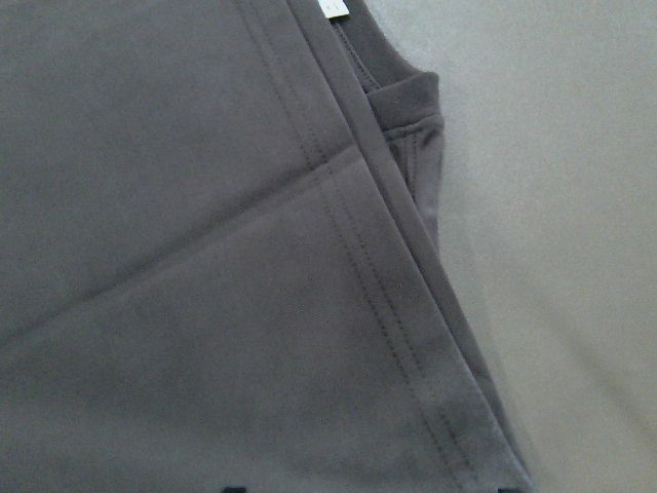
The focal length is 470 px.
the spot at pixel <498, 59> distance from viewpoint (centimeters) ... 20
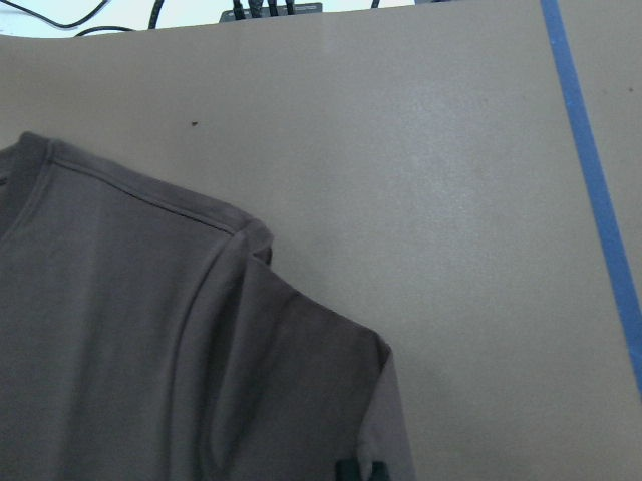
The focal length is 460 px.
the spot at pixel <592, 61> distance from viewpoint (centimeters) ... 28
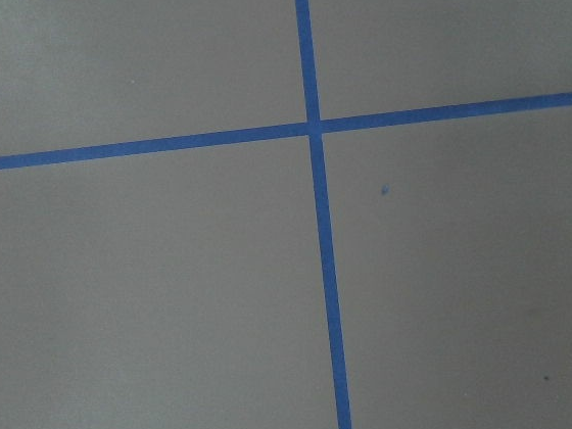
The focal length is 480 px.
the spot at pixel <449, 377> distance from viewpoint (centimeters) ... 36
